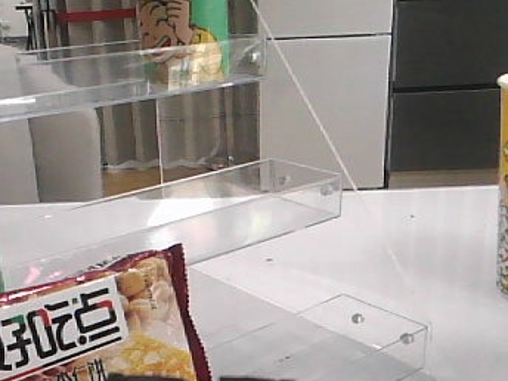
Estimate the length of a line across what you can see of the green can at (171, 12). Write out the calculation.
Actual size ≈ 6.3 cm
Edges: (138, 14), (227, 9)
Size in pixels = √((227 - 138)² + (14 - 9)²) = 89 px
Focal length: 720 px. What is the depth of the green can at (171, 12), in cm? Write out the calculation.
Depth = focal length × actual size / size in pixels = 720 × 6.3 / 89 = 51.0 cm
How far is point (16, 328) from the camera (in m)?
0.343
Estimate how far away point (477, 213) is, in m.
0.818
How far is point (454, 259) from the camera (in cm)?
69.6
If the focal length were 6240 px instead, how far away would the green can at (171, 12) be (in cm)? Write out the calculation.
Depth = focal length × actual size / size in pixels = 6240 × 6.3 / 89 = 441.7 cm
